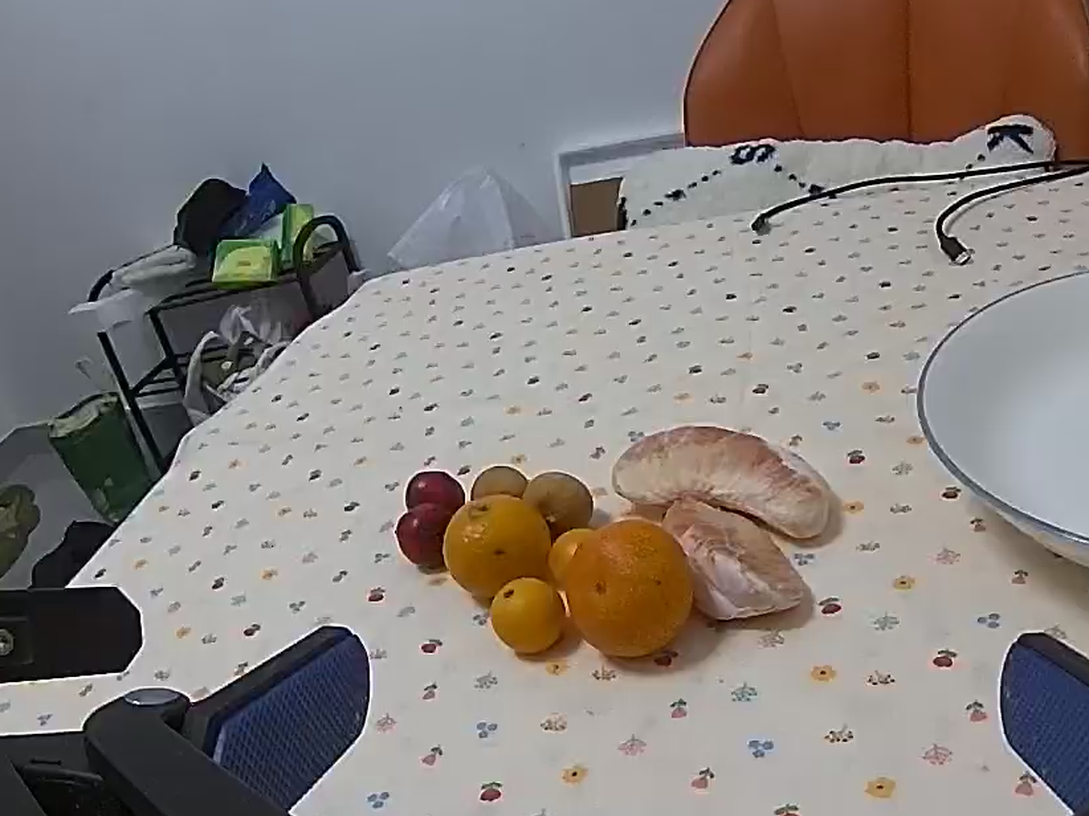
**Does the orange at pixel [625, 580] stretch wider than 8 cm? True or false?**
false

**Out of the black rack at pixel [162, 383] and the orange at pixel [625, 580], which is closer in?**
Going with the orange.

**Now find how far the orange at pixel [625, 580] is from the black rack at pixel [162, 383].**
The distance is about 214.5 cm.

